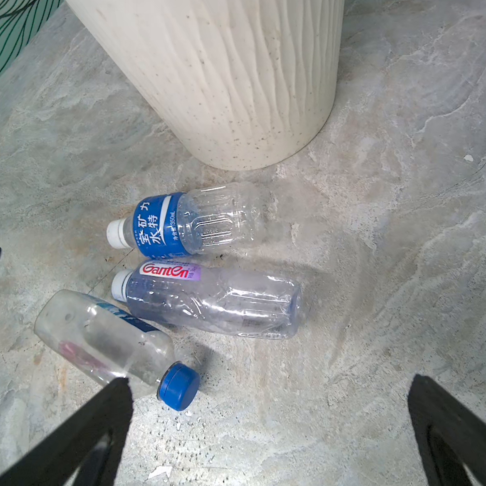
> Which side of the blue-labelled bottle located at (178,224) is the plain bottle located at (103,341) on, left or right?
left
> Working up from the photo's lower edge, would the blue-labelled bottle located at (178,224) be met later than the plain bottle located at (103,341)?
yes
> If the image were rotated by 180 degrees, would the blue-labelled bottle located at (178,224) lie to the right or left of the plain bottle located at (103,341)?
left
